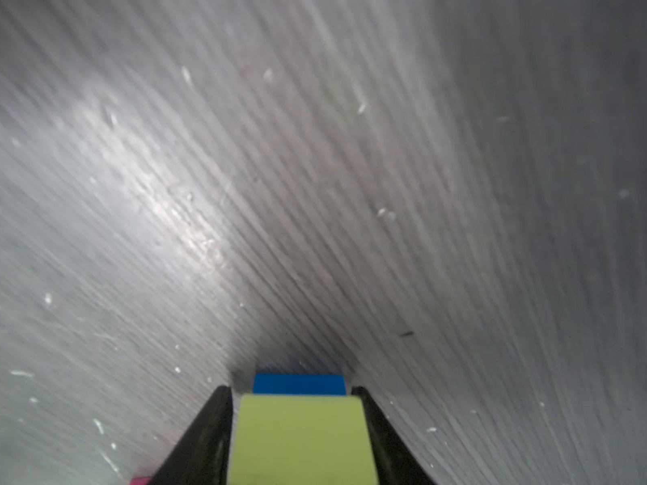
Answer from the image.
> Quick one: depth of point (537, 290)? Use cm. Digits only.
8.8
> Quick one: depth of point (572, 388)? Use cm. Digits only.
10.9
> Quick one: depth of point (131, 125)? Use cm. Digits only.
5.8
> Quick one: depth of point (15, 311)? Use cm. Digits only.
7.7
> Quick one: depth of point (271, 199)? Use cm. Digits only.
6.9
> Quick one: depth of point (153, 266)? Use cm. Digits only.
7.4
